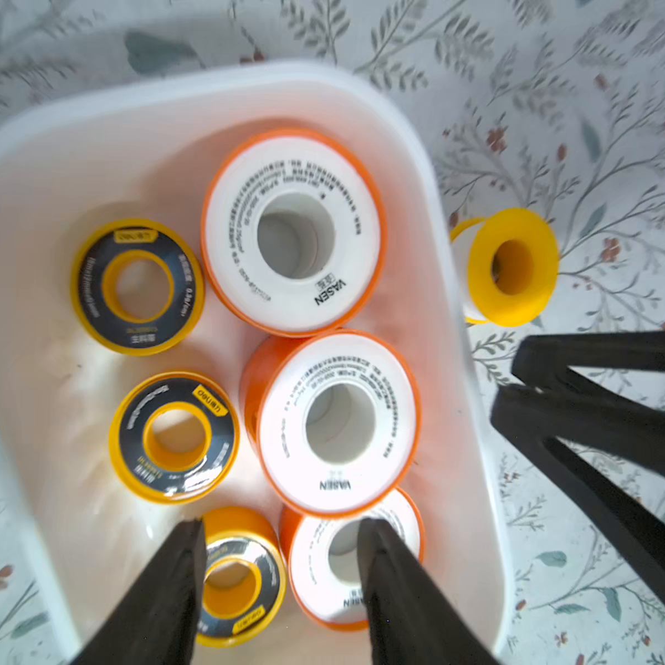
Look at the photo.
> how far forward must the claw go to be level with the plain yellow spool at (515,245)
127 mm ahead.
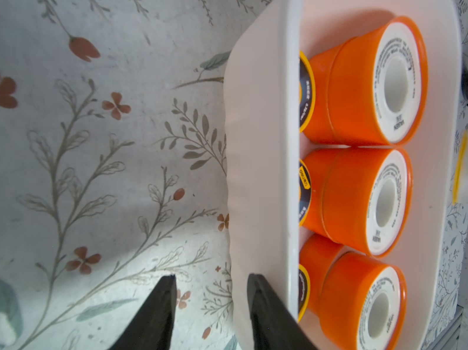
> how far forward must the claw go to be level with the orange spool at (370,75)
49 mm ahead.
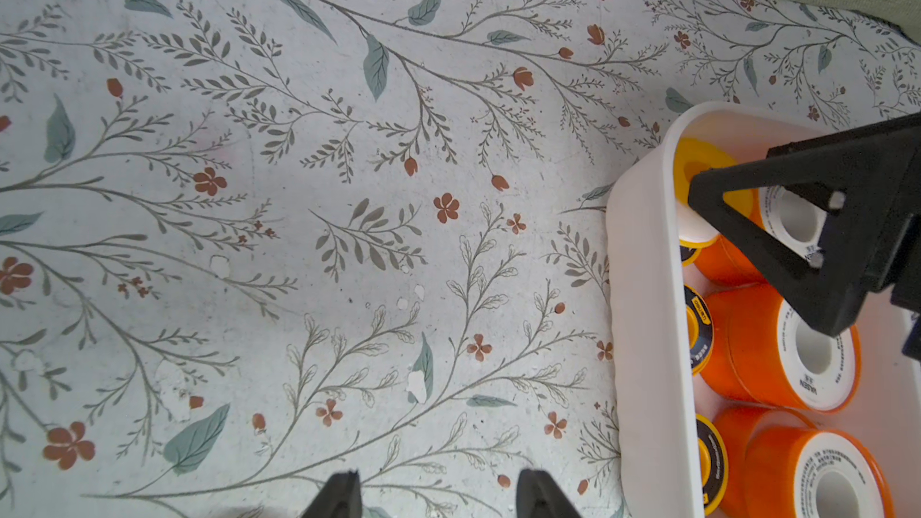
> how far forward must the claw go to be level with the orange spool at (777,364)
99 mm ahead.
